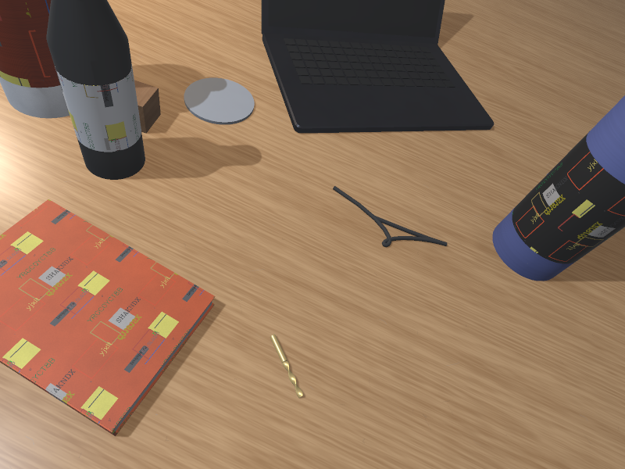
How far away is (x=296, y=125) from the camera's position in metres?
0.528

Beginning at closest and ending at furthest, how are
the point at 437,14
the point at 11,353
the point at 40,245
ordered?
the point at 11,353 → the point at 40,245 → the point at 437,14

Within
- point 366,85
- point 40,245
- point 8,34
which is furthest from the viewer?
point 366,85

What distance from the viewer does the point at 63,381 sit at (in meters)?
0.298

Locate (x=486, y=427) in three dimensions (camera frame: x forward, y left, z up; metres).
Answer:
(0.366, -0.155, -0.172)

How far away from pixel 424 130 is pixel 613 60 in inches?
24.93

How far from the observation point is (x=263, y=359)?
35.7cm

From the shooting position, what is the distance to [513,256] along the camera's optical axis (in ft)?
1.547

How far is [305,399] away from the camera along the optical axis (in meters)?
0.345

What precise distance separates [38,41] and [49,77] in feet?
0.131

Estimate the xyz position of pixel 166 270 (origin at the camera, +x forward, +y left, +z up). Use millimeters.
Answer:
(366, 131, -32)

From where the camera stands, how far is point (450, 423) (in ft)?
1.183

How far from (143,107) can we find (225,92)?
0.128 metres

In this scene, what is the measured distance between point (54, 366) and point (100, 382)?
0.036 meters

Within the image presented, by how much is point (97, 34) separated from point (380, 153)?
351 millimetres

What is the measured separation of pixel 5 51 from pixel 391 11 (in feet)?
1.822

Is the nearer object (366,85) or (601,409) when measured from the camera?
(601,409)

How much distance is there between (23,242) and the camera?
1.152ft

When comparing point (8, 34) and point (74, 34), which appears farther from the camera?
point (8, 34)

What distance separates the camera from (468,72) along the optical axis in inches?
28.73

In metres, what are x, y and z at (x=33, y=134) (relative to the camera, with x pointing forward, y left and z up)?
(0.440, 0.299, 0.107)

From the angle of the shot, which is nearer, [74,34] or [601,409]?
[74,34]

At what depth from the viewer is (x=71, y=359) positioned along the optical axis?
1.009ft
